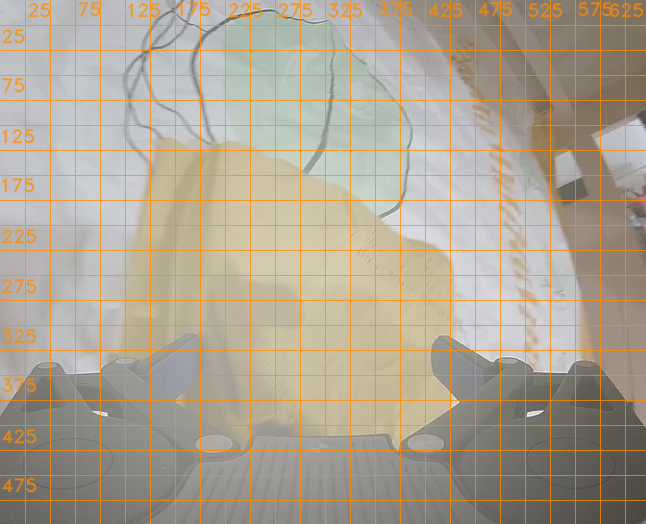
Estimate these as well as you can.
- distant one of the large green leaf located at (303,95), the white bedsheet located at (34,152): The large green leaf.
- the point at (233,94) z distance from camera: 22.2 centimetres.
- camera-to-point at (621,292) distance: 73.9 centimetres.
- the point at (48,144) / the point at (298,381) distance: 16.0 centimetres.
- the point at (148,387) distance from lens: 7.9 centimetres.
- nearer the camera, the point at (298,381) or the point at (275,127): The point at (298,381).
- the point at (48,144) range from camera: 12.4 centimetres.
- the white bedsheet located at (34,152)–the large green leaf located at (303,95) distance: 21.4 centimetres.
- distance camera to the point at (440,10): 70.5 centimetres.
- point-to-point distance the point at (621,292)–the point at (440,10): 89.8 centimetres.
